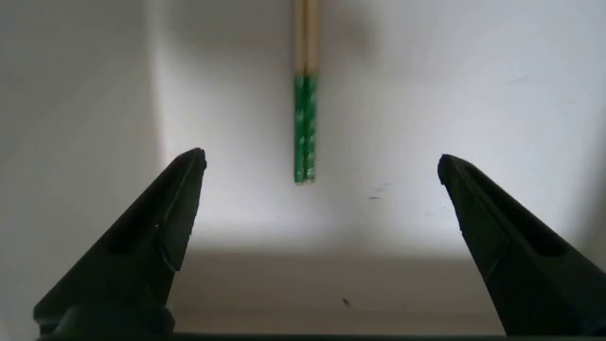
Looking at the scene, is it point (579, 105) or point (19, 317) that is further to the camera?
point (579, 105)

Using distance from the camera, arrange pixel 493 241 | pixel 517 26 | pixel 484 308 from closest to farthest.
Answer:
pixel 493 241
pixel 517 26
pixel 484 308

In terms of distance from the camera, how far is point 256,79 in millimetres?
212

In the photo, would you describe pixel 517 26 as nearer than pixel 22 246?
No

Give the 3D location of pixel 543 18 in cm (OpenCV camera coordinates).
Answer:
(15.3, -9.5, 19.3)

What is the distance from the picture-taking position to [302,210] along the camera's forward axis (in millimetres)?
242

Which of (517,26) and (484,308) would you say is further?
(484,308)

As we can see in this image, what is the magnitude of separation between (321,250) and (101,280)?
0.197 metres

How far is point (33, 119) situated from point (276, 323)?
0.695ft

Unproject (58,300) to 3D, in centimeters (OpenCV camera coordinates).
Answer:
(-5.0, 2.7, 6.3)

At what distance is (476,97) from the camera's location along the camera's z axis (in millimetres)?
217

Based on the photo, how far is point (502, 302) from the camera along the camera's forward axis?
0.087 m

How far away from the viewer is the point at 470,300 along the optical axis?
0.265 m

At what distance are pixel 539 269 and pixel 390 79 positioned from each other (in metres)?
0.164

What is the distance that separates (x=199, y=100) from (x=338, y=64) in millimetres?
98

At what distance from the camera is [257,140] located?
225 millimetres

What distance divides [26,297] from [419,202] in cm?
23.2

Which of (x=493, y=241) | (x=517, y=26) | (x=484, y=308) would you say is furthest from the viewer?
(x=484, y=308)

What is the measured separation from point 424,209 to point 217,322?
0.612 feet

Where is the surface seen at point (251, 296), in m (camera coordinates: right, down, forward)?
(-0.041, 0.107, 0.256)

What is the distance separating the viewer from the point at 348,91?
0.709 feet

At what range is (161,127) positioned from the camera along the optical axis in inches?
8.28

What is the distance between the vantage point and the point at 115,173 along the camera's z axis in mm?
159
